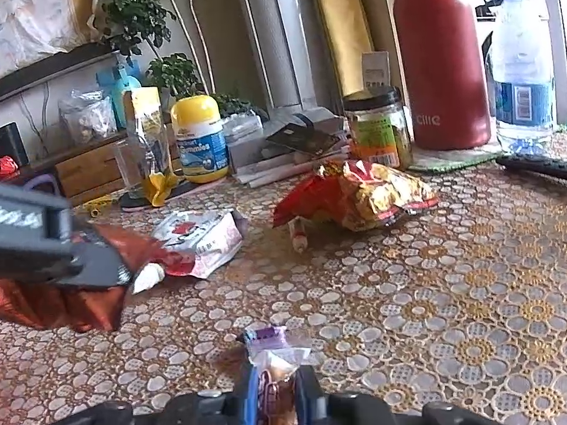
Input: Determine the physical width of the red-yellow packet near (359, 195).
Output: 5.0 cm
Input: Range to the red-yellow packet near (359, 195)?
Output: 27.3 cm
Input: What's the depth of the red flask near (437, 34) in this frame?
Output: 39.6 cm
